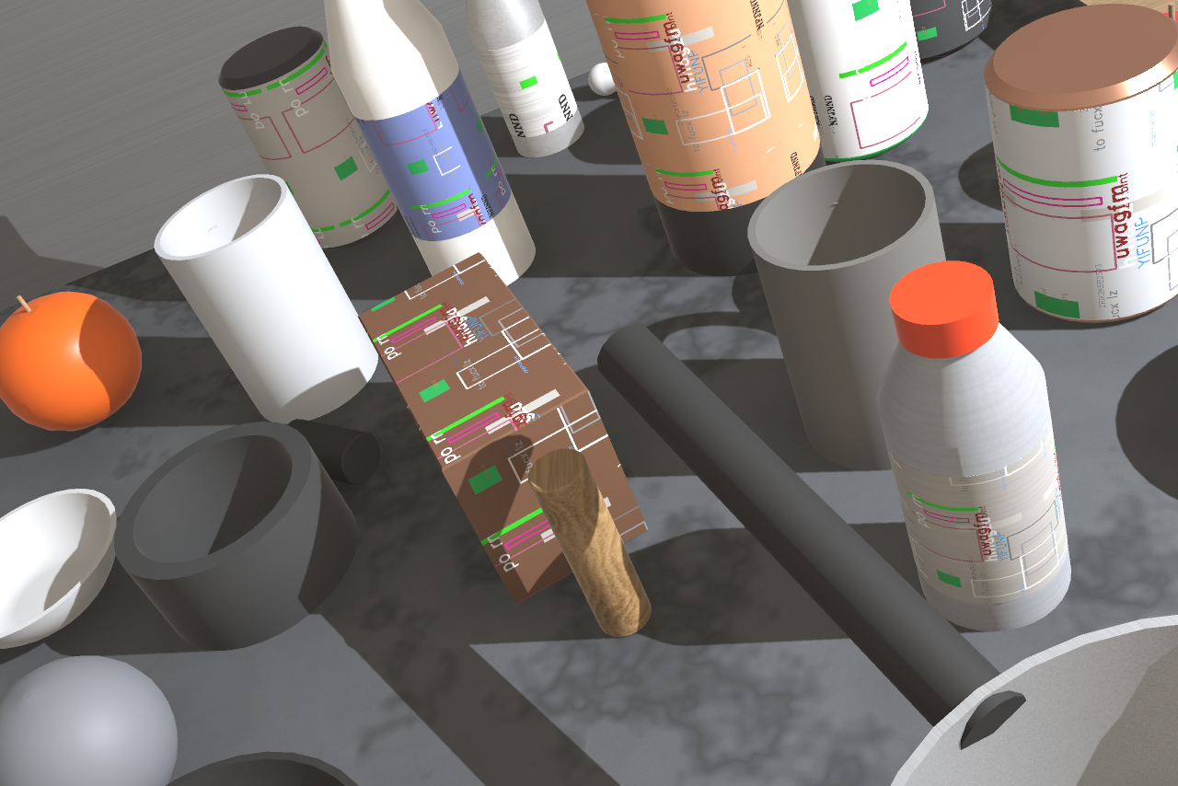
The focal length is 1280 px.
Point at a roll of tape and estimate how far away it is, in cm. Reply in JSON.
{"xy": [255, 566], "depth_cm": 53.2}
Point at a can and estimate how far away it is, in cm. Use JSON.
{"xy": [1089, 159], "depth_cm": 48.1}
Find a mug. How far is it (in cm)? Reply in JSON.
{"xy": [842, 298], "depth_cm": 45.8}
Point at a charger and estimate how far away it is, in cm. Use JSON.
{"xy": [341, 450], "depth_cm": 60.2}
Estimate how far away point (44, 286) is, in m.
1.095
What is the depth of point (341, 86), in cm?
63.8
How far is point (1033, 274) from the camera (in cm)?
53.5
